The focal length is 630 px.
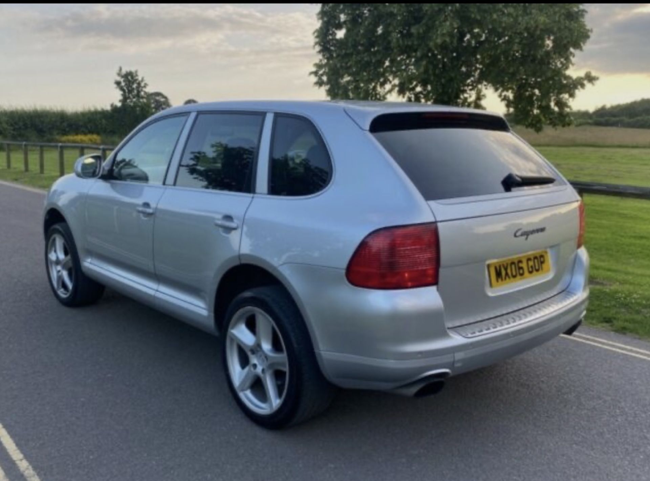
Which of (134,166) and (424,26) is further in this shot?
(424,26)

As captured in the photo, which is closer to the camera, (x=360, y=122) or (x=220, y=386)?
(x=360, y=122)

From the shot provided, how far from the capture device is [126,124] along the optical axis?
41.8 m

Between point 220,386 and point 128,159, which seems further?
point 128,159

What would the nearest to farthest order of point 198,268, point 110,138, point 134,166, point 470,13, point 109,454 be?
point 109,454 < point 198,268 < point 134,166 < point 470,13 < point 110,138

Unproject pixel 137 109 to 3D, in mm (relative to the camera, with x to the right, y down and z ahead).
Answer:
(-12639, -8871, 42281)

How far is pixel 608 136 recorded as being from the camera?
28.1m

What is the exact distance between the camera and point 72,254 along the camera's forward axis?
5.25 meters

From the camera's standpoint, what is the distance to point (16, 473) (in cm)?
294

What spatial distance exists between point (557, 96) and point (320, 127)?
1761 centimetres

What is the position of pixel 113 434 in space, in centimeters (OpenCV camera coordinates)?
(-111, 102, 330)

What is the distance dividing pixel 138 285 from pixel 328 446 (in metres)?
1.92

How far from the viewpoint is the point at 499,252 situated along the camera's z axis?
311 cm

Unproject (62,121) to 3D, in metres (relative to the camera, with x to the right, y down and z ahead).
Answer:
(-18.06, -8.21, 43.12)

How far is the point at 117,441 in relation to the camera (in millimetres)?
3227

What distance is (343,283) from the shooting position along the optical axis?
2871mm

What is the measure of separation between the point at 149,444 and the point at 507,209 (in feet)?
7.17

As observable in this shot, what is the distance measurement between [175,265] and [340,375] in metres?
1.47

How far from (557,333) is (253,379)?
67.6 inches

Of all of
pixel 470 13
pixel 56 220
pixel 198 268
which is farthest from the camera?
pixel 470 13

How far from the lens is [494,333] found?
308cm

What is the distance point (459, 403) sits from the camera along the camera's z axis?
373 centimetres

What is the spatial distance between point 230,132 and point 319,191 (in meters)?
0.99
